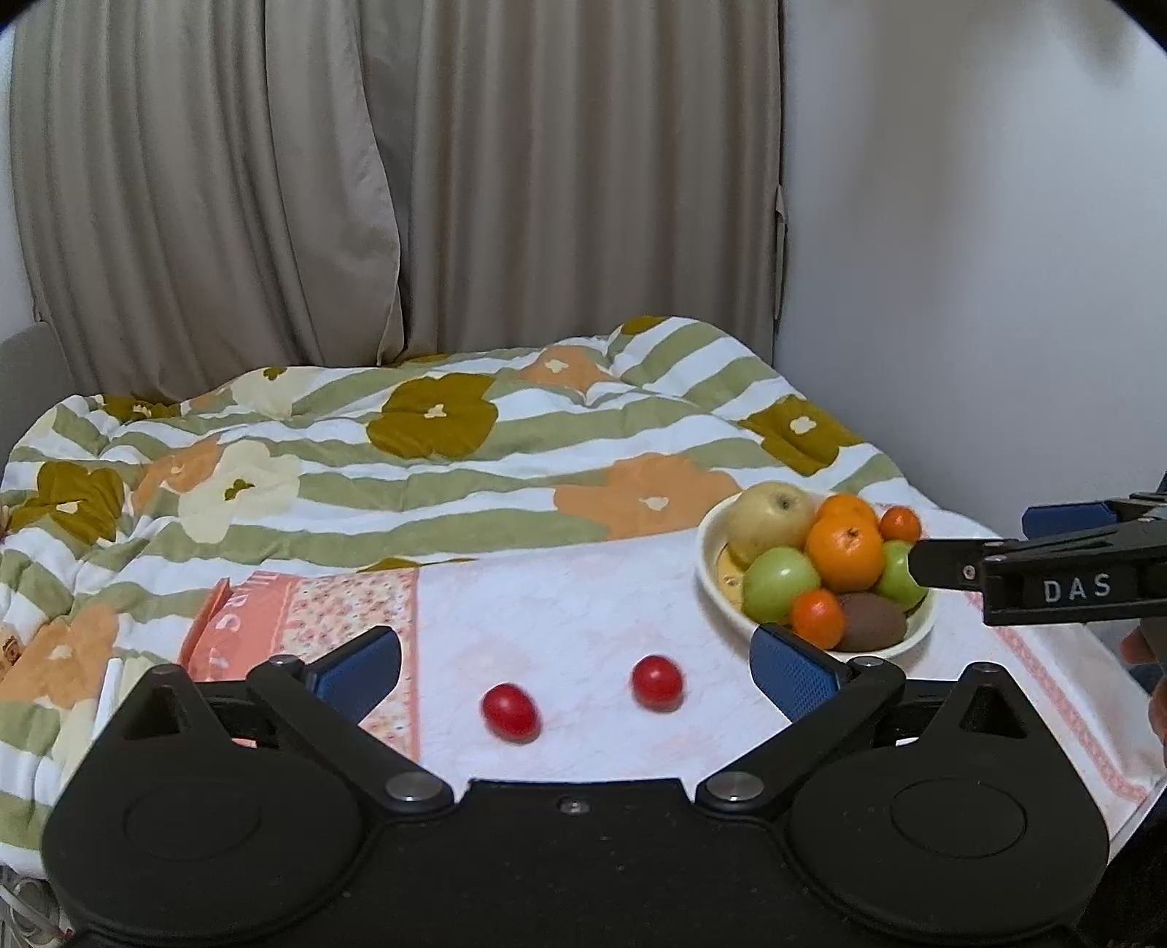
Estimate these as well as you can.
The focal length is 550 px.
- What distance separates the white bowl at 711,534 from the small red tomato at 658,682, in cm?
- 14.6 cm.
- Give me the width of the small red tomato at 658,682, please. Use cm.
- 3.2 cm.
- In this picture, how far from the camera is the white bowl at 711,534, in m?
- 0.418 m.
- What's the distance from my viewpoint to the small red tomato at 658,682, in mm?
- 312 mm.
